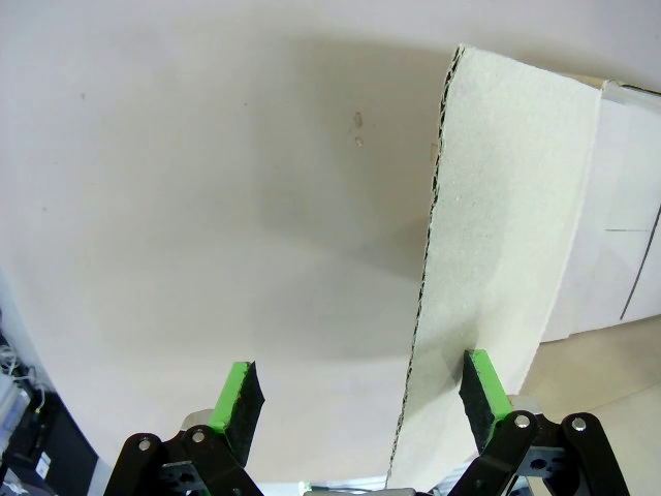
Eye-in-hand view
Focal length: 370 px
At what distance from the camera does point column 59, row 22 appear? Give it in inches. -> 6.7 in
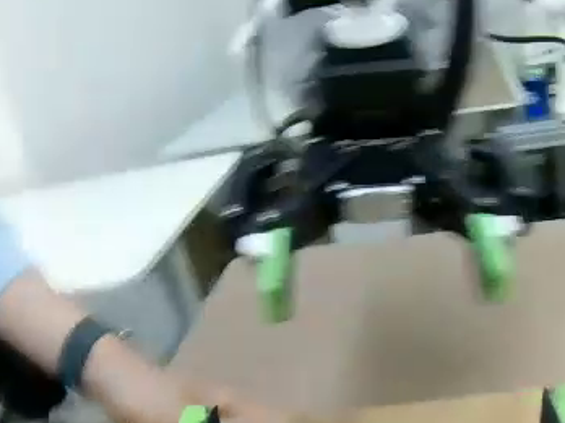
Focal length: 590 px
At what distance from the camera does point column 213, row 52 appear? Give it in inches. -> 118.9 in
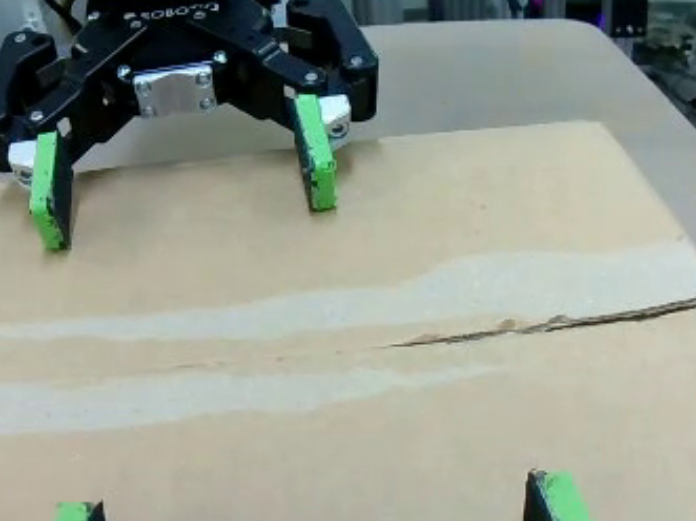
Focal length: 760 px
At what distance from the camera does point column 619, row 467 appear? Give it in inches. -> 6.3 in
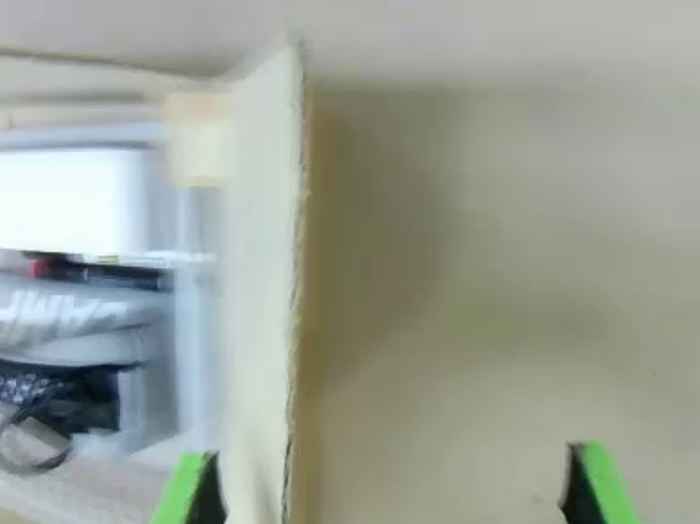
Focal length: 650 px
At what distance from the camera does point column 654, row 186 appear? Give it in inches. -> 10.8 in
